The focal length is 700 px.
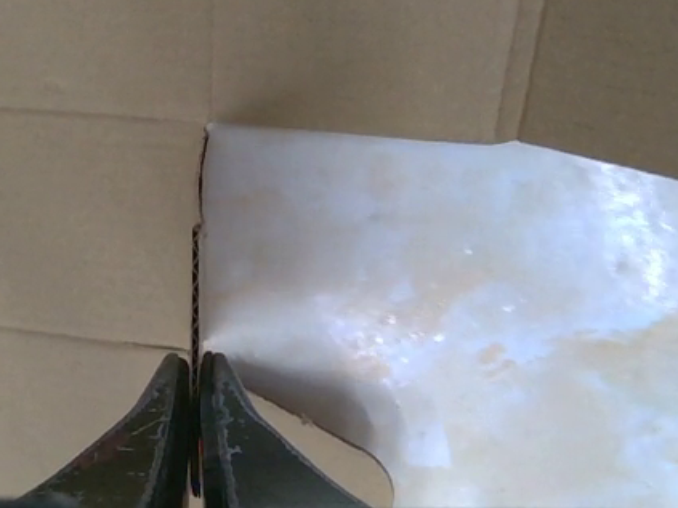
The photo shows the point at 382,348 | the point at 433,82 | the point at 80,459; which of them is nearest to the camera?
the point at 80,459

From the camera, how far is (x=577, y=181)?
158mm

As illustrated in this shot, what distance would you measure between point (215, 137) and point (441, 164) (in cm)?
5.1

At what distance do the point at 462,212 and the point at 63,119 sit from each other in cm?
9.5

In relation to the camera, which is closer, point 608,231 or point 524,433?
point 608,231

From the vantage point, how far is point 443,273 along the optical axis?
0.167 metres

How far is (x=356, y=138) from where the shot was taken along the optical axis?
157 millimetres

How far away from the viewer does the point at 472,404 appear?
0.180 m

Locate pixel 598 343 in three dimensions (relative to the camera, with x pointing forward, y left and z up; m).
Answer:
(0.171, -0.058, -0.021)

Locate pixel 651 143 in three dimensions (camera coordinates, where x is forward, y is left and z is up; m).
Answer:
(0.153, -0.062, 0.022)

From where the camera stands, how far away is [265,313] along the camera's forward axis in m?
0.174

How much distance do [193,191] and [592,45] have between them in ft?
0.293

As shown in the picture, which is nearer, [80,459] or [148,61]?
[80,459]

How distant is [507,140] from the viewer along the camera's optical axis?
15.5 cm

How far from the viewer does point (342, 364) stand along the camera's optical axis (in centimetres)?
17.8

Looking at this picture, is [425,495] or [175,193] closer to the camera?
[175,193]

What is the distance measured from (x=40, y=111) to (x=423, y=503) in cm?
14.3

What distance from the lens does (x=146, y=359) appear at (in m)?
0.182

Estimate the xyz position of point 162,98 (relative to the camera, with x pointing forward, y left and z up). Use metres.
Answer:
(0.156, 0.041, 0.036)

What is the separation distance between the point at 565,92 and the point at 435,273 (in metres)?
0.047

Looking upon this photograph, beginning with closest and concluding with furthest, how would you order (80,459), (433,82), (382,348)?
(80,459) < (433,82) < (382,348)

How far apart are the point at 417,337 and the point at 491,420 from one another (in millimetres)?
29

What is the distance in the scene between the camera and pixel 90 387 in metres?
0.186
